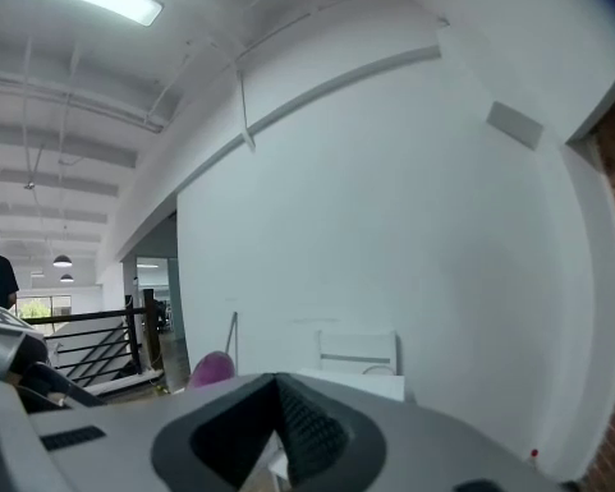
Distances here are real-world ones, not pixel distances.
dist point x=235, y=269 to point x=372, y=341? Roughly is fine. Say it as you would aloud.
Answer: Thirty-four inches.
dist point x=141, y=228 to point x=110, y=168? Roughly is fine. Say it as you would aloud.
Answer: Seventy-one inches.
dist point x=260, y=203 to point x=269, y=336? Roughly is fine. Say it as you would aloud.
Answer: Thirty inches.
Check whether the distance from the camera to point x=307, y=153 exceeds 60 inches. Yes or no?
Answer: No.
